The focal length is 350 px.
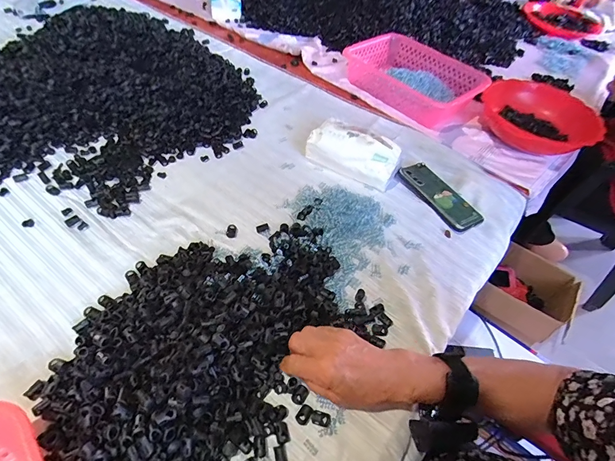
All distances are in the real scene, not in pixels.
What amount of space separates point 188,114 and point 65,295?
381 mm

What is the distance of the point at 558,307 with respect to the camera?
99.6 cm

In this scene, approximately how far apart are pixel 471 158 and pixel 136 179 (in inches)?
25.33

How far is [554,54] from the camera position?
1.130 m

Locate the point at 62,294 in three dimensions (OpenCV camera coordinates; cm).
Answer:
(-32.5, 8.5, 46.9)

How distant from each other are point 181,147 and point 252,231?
9.43 inches

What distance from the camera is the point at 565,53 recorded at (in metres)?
1.145

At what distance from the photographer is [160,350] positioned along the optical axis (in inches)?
15.77

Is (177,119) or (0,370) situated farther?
(177,119)

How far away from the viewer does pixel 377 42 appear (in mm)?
868

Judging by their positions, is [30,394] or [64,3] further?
[64,3]

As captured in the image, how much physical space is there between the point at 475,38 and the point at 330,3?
0.432m

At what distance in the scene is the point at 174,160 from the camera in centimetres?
64.3

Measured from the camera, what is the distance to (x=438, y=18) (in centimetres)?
98.9

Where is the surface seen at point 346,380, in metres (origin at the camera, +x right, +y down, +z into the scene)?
(0.038, 0.147, 0.346)

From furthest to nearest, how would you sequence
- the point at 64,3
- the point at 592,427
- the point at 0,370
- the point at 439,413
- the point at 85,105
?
the point at 64,3 > the point at 85,105 > the point at 0,370 > the point at 439,413 > the point at 592,427

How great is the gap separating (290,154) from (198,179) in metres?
0.178

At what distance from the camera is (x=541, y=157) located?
2.483ft

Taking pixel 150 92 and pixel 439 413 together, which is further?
pixel 150 92

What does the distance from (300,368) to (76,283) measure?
13.20 inches

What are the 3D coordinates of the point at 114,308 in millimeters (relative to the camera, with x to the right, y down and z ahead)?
(-241, 98, 441)

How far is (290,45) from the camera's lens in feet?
3.020

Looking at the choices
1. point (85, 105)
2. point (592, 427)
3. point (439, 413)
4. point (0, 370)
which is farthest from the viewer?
point (85, 105)
